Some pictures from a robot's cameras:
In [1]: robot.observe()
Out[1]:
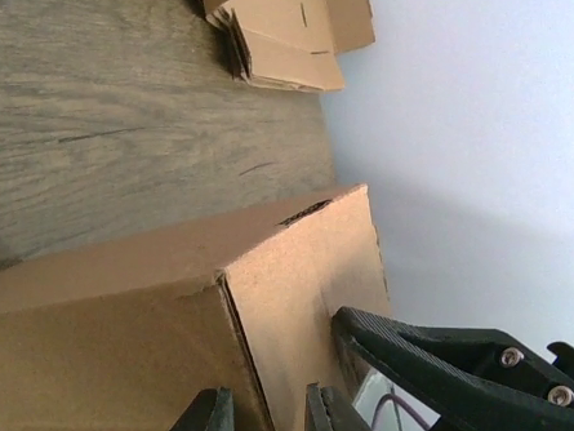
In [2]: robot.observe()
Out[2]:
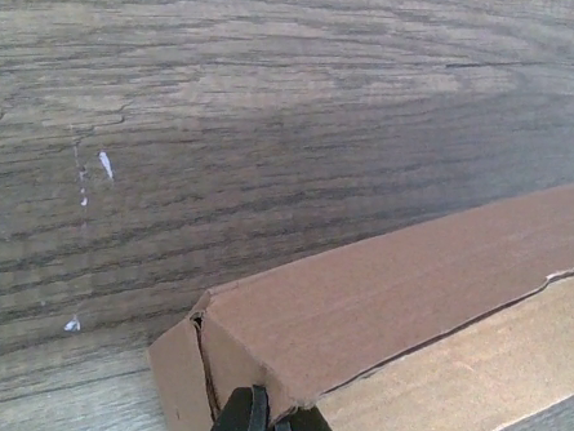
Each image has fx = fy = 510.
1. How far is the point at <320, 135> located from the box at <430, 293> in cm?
14.7
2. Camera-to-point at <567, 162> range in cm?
30.4
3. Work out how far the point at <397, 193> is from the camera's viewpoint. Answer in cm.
25.3
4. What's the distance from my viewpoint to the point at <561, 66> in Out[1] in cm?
58.9
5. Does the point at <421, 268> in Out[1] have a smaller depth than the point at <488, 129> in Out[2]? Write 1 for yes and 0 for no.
0
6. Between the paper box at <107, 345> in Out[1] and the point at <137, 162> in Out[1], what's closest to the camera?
paper box at <107, 345> in Out[1]
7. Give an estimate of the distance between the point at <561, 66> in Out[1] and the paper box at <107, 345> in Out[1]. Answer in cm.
62.7
